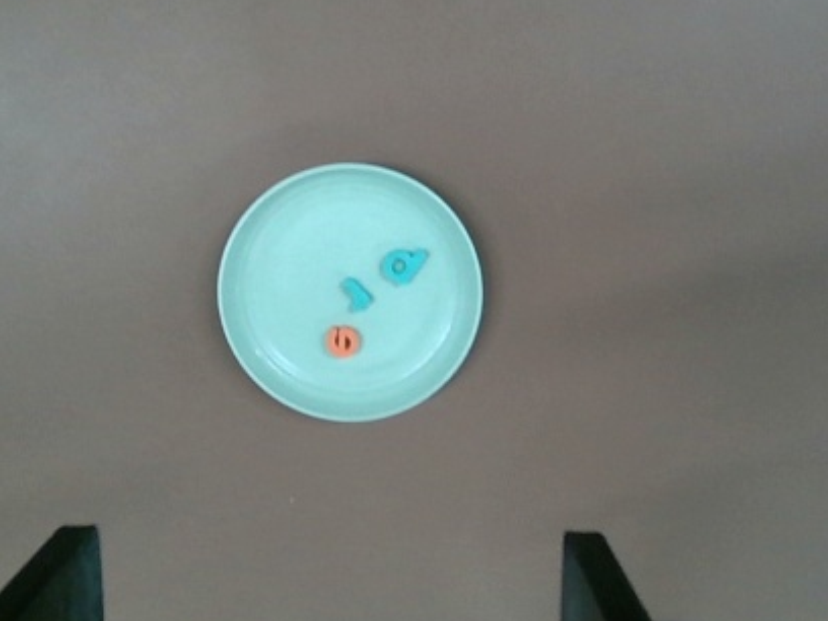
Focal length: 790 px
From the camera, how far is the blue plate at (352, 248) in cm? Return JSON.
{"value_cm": 60.3}

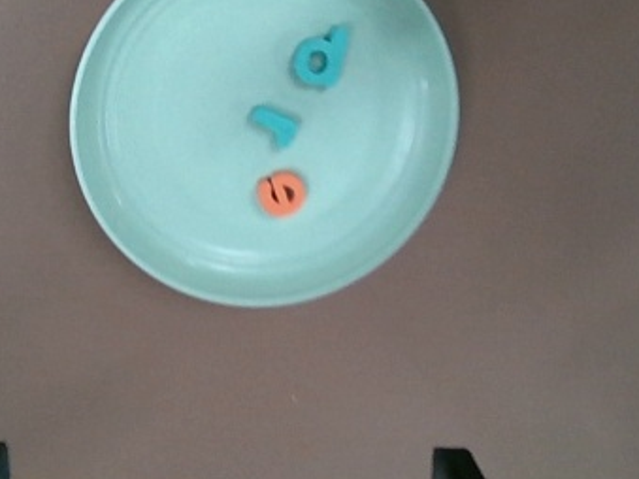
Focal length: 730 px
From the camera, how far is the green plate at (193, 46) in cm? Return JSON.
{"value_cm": 36.8}

